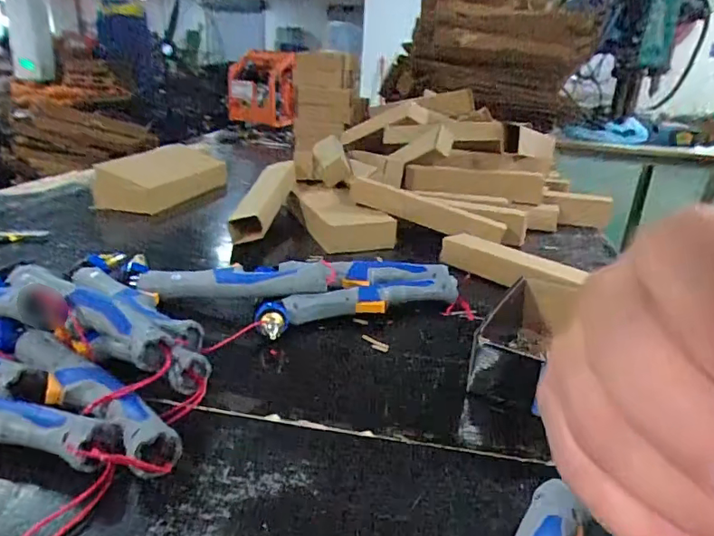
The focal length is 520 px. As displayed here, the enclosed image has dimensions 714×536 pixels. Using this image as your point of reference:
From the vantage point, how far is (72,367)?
45.7 cm

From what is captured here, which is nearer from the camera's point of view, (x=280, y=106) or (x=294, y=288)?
(x=294, y=288)

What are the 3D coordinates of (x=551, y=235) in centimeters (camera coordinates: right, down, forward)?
(36.6, -6.0, 98.7)

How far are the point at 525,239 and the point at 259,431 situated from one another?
0.65 m

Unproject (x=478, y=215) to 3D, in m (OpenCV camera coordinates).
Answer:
(0.210, -0.090, 0.909)

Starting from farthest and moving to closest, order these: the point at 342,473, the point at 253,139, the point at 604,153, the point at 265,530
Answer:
1. the point at 253,139
2. the point at 604,153
3. the point at 342,473
4. the point at 265,530

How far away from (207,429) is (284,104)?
231.2cm

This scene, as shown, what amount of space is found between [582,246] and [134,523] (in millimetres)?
858

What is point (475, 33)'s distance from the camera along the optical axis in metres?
1.63

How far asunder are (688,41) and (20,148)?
2.42 metres

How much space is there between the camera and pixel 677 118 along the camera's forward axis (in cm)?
180.8

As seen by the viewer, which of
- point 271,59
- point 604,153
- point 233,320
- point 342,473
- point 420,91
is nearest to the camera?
point 342,473

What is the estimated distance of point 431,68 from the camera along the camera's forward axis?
1.51 meters

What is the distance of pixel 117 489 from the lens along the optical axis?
0.36m

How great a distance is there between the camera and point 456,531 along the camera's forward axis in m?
0.35

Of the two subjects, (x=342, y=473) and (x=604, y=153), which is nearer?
(x=342, y=473)

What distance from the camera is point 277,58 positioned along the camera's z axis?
2.48 meters

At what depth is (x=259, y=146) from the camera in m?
1.99

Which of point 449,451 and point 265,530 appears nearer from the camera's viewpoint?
point 265,530

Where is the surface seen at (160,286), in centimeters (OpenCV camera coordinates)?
(-23.9, 2.3, 63.8)

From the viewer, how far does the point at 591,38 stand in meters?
1.78

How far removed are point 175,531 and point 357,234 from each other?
1.964 feet

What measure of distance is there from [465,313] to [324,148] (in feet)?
2.52
